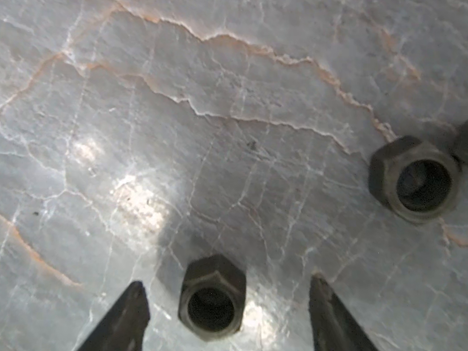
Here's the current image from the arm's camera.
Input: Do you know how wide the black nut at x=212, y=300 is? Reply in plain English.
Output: The width of the black nut at x=212, y=300 is 2.0 cm.
